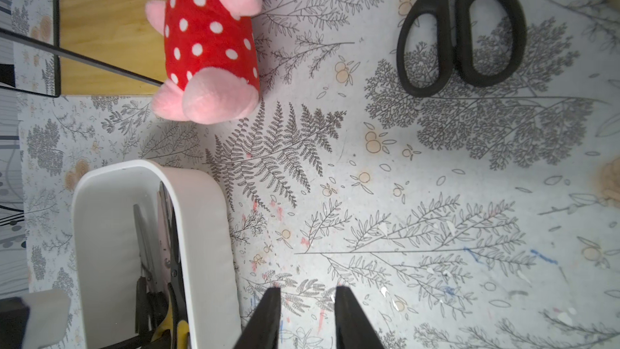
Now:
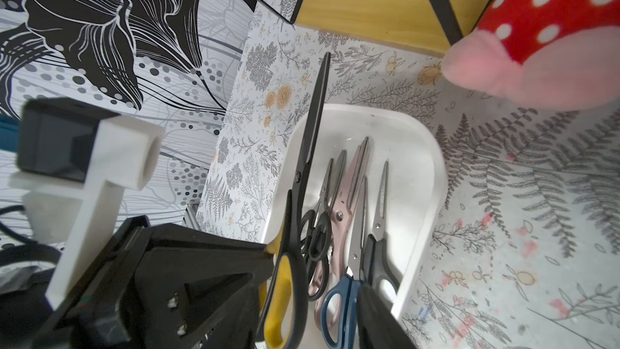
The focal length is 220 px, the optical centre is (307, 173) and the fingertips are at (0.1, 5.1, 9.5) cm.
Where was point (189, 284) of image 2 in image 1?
out of view
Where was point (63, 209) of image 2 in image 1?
out of view
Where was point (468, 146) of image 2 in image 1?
[226, 157]
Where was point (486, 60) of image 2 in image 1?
[174, 100]
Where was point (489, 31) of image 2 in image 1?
[170, 79]
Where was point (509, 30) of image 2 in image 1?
[175, 76]
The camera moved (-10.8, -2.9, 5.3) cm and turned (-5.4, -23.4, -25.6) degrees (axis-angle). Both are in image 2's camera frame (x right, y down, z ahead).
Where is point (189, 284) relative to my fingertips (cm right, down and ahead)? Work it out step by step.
Same point in image 1: out of view, so can't triangulate
Depth ≈ 14.6 cm
Right of the camera ≈ -7.8 cm
Down from the camera ≈ 6.9 cm
From the fingertips = (right, down, depth) - fingertips = (-7.8, 6.9, 14.6) - (0.1, 5.1, 9.5) = (-7.9, 1.8, 5.1) cm
Between the fingers? no
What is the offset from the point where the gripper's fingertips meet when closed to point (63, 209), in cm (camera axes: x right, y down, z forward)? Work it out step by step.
Same point in image 1: out of view, so can't triangulate
Depth ≈ 11.1 cm
Right of the camera = (x - centre x) * depth / focal length = (63 - 307) * 11.1 / 220 = -12.3 cm
Down from the camera = (y - centre y) * depth / focal length = (209 - 173) * 11.1 / 220 = 1.8 cm
From the fingertips = (right, down, depth) - fingertips = (-12.3, 1.8, 11.1) - (0.1, 5.1, 9.5) = (-12.4, -3.3, 1.6) cm
Between the fingers? no
